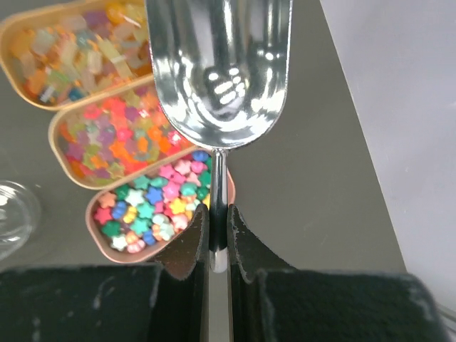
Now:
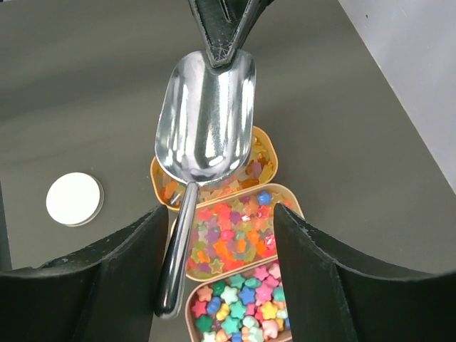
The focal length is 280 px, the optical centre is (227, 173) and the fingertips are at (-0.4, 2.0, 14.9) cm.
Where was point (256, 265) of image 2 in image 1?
[161, 164]
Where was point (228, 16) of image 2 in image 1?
out of view
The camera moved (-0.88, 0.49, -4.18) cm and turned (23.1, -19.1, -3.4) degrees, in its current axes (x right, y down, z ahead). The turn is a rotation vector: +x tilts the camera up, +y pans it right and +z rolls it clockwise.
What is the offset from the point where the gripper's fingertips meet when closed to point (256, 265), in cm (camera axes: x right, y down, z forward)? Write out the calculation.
In image 1: (161, 164)
Lens distortion: small
Corrected for the turn = (161, 164) rotated by (-23.1, 19.1, 3.4) degrees = (253, 280)
Parallax in y = 280 − 265 = 15 px
Pixels from centre = 280 − 173 = 107 px
Depth = (focal length × move down − pixels from centre × move ahead) / parallax = (280 × 0.49 − 107 × (-4.18)) / 15 = (137.2 − (-447.26)) / 15 = 584.46 / 15 = 39.0 cm
Right of the camera = (x − centre x) × depth / focal length = (256 − 227) × 39.0 / 280 = 4.0 cm
Down from the camera = (y − centre y) × depth / focal length = (265 − 173) × 39.0 / 280 = 12.8 cm
Offset = (right, down, depth) − fingertips = (4.0, 12.8, 39.0) − (-0.4, 2.0, 14.9) = (4.4, 10.8, 24.1) cm
Between the fingers? no
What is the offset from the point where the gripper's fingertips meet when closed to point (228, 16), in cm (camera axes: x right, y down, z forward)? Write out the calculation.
In image 1: out of view, so can't triangulate
Depth ≈ 20.4 cm
Right of the camera = (x − centre x) × depth / focal length = (228 − 227) × 20.4 / 280 = 0.1 cm
Down from the camera = (y − centre y) × depth / focal length = (16 − 173) × 20.4 / 280 = -11.4 cm
Offset = (right, down, depth) − fingertips = (0.1, -11.4, 20.4) − (-0.4, 2.0, 14.9) = (0.5, -13.4, 5.5) cm
Between the fingers? no
